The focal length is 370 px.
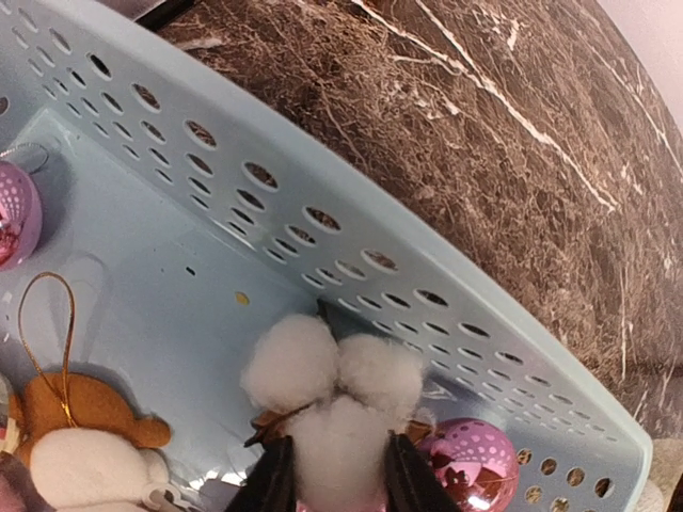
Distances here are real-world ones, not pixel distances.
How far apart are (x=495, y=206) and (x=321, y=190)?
14.3 cm

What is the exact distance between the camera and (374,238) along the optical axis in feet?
0.23

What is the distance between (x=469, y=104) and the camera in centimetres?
18.0

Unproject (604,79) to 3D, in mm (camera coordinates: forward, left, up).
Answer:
(248, -254, 166)

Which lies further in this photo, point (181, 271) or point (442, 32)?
point (442, 32)

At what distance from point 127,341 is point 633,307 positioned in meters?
0.33

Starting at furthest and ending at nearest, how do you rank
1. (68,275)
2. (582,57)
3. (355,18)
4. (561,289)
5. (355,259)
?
(582,57)
(561,289)
(355,18)
(68,275)
(355,259)

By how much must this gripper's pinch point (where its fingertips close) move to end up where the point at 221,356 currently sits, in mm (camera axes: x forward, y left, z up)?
(34, 43, 18)

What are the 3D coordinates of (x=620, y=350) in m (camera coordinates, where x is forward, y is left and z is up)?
(0.210, -0.217, -0.070)

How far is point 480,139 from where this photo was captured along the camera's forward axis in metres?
0.18

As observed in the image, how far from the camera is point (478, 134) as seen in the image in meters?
0.18

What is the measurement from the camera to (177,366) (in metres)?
0.12

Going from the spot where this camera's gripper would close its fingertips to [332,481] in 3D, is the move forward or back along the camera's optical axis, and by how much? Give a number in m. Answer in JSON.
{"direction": "back", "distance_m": 0.022}

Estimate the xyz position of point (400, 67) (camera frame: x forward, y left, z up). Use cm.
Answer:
(16.8, -3.5, 9.7)

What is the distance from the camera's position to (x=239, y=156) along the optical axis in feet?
0.23

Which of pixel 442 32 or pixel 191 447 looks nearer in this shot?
pixel 191 447

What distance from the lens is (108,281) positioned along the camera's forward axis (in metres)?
0.12

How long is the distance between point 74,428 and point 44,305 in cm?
4.5

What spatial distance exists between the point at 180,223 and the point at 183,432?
78 millimetres

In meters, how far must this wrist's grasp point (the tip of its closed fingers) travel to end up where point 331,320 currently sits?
0.05

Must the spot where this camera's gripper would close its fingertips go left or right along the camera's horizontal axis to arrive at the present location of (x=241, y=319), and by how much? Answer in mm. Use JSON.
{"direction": "left", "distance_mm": 36}

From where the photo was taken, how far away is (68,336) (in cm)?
10.6

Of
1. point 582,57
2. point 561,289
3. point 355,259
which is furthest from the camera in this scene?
point 582,57

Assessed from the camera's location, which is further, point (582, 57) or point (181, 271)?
point (582, 57)

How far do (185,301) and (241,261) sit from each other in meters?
0.03

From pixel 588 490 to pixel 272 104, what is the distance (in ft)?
0.70

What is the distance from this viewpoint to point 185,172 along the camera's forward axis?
0.09 metres
